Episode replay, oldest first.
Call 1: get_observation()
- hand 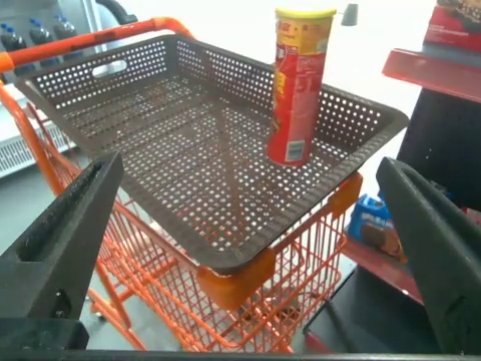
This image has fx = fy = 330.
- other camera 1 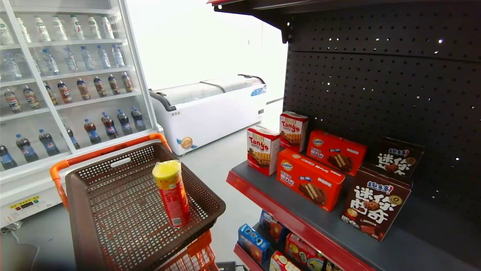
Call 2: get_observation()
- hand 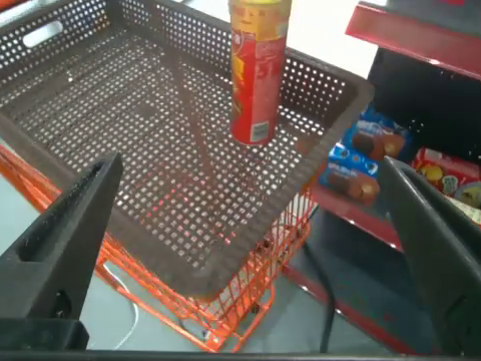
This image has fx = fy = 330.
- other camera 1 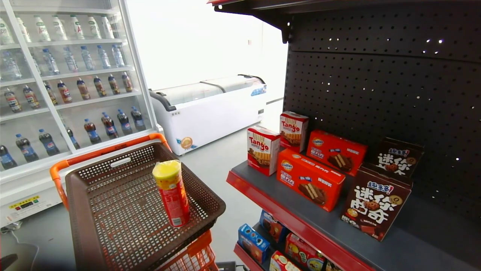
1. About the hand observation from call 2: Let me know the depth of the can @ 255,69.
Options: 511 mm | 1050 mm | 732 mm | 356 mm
356 mm
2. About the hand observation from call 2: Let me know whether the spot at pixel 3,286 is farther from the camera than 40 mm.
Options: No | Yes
Yes
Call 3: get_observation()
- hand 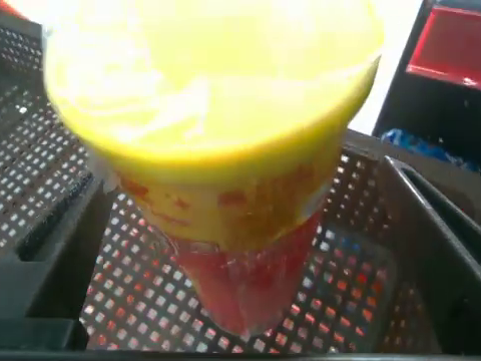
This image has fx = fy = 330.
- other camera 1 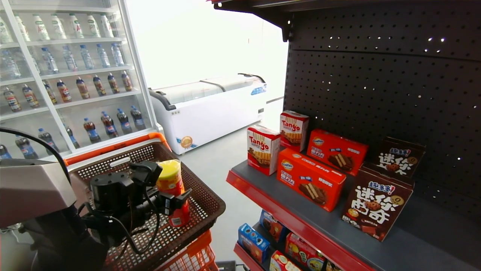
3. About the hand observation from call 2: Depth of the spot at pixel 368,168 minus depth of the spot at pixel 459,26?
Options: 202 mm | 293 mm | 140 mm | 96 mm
293 mm
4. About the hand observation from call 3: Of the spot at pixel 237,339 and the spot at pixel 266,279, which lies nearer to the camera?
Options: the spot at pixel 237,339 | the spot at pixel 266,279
the spot at pixel 266,279
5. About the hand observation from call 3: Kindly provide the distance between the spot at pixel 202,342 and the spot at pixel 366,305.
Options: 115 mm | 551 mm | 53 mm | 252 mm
115 mm
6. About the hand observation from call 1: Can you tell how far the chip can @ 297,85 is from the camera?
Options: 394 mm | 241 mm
394 mm
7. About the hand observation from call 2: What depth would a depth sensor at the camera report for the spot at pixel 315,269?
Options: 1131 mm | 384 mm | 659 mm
1131 mm
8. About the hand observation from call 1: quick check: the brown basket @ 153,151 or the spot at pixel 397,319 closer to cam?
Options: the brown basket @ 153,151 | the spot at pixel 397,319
the brown basket @ 153,151
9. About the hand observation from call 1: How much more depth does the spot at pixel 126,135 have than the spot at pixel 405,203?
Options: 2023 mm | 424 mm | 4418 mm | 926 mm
424 mm
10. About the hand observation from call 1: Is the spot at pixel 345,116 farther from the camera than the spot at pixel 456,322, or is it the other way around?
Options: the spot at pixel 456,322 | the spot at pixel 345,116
the spot at pixel 345,116
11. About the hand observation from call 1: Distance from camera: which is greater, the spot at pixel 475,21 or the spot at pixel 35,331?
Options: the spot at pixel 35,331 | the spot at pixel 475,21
the spot at pixel 475,21
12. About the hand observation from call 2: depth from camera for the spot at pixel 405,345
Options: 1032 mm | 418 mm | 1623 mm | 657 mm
1032 mm
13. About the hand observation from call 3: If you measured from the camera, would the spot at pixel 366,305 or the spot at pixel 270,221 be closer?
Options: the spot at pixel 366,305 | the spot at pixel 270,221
the spot at pixel 270,221
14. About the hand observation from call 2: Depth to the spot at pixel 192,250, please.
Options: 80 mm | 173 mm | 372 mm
372 mm
